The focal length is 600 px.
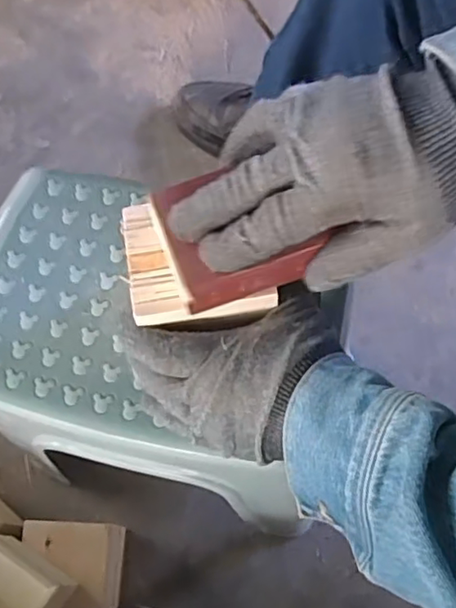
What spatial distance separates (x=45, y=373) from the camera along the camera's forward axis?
0.468 meters

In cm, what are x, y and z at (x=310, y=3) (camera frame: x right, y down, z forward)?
(8.1, -27.4, 62.8)

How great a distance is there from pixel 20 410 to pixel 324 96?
0.309m

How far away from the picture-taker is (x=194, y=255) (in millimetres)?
354

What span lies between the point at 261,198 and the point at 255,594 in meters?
0.512

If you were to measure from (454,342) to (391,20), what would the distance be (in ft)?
1.293

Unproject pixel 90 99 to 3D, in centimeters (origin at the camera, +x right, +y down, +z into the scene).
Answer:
(-19.6, -28.4, 95.4)

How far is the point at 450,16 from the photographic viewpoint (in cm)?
47.6

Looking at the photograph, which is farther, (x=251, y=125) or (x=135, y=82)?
(x=135, y=82)

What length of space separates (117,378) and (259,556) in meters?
0.350

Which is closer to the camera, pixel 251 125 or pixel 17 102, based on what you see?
pixel 251 125

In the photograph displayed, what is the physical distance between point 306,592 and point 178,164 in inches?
24.42

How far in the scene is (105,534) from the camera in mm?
649

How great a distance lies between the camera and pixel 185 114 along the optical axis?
34.72 inches

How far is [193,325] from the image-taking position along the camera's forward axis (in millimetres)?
394

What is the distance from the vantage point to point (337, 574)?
0.657 m

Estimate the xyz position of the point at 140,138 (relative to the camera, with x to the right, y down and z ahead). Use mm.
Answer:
(-123, -225, 930)

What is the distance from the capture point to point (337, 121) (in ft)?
1.069

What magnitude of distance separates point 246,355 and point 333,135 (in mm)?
134

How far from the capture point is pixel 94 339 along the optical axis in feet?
1.569
